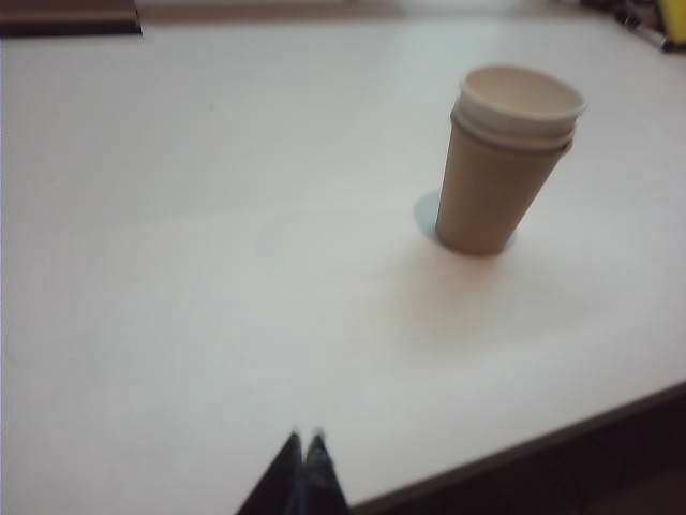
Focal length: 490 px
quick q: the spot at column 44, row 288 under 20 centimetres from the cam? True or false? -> False
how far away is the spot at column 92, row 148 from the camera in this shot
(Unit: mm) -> Approx. 397 millimetres
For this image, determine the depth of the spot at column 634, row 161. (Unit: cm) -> Approx. 48.1 centimetres
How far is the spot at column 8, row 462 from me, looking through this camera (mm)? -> Approx. 217 millimetres
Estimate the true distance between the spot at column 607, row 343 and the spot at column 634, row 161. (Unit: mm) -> Approx. 258 millimetres
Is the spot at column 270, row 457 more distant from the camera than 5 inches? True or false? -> True
